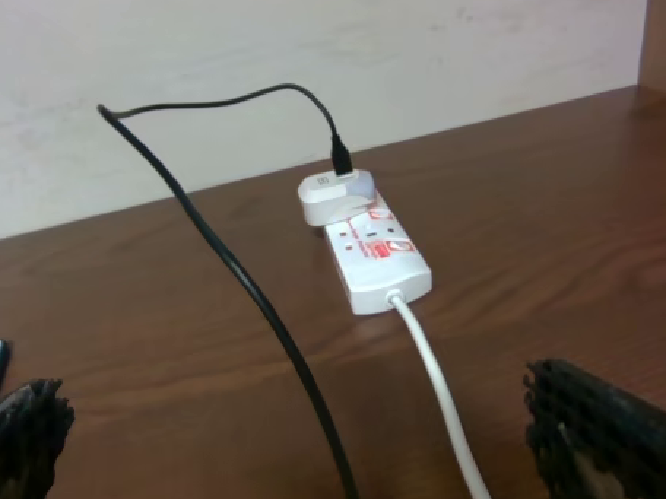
gripper lateral delta to the socket located at column 381, row 264	Right 0.075m.
forward distance from fingertips along the tool axis to the socket located at column 381, row 264	0.252m.
